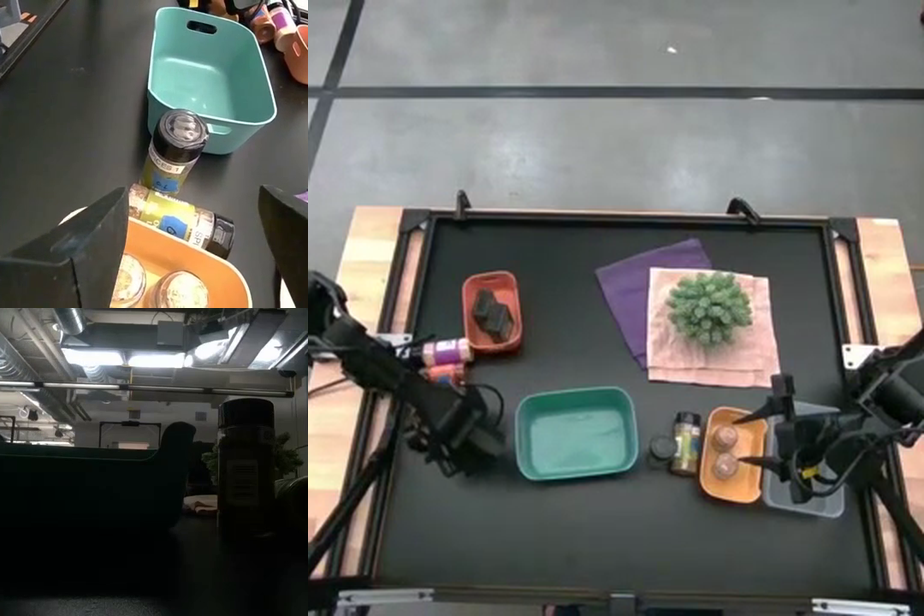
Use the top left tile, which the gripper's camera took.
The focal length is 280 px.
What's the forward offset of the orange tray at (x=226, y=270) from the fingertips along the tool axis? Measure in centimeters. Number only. 7.7
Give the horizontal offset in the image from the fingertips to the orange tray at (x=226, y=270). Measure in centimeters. right 3.7
